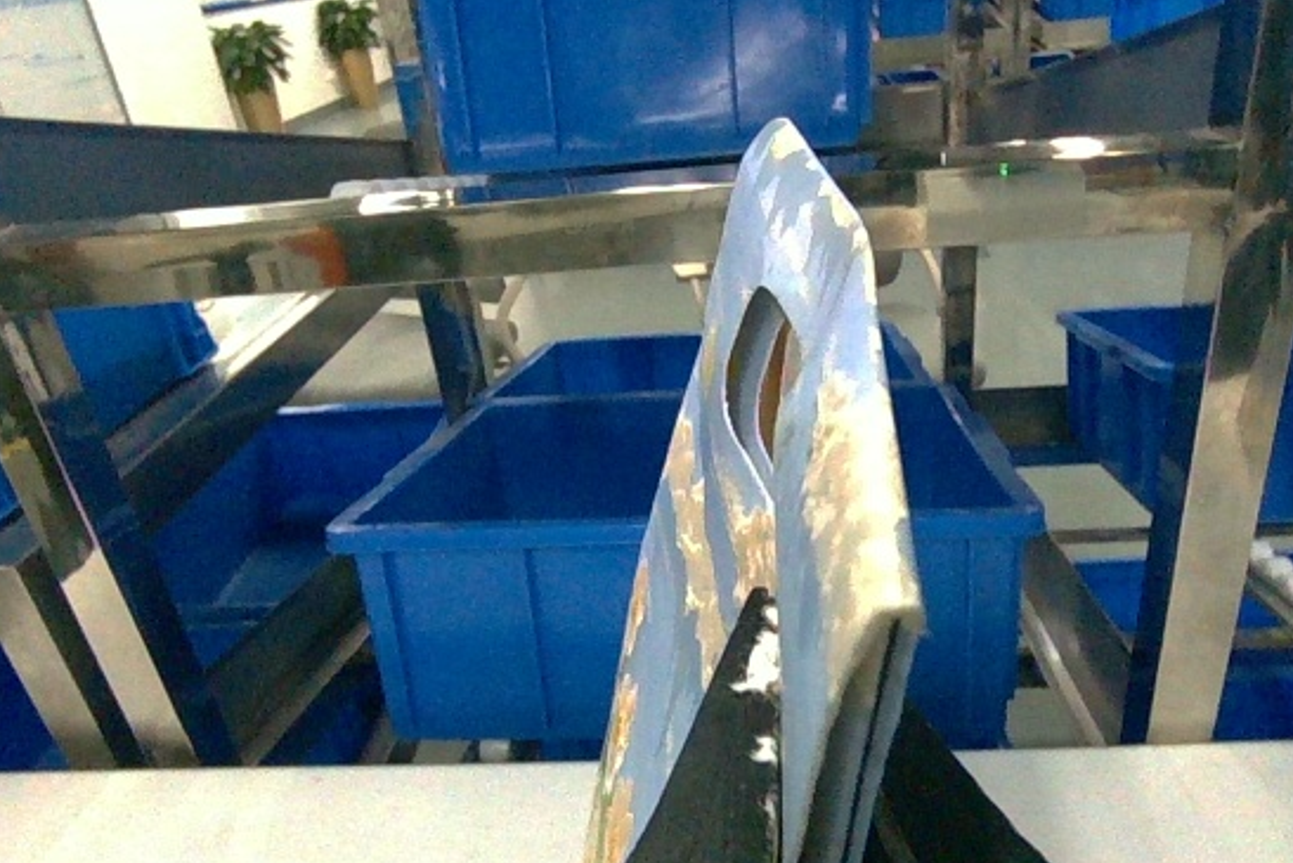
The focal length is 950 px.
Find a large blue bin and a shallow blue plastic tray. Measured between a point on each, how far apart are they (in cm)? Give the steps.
Large blue bin: pixel (644, 34), depth ≈ 68.3 cm
Shallow blue plastic tray: pixel (497, 646), depth ≈ 64.7 cm
Offset across the image ≈ 44.4 cm
Depth offset = 68.3 - 64.7 = 3.6 cm
Total distance = sqrt(offset across the image^2 + depth offset^2) = sqrt(44.4^2 + 3.6^2) = 44.5 cm
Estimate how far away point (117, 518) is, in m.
0.578
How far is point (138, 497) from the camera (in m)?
0.674
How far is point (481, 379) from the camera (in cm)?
120.5
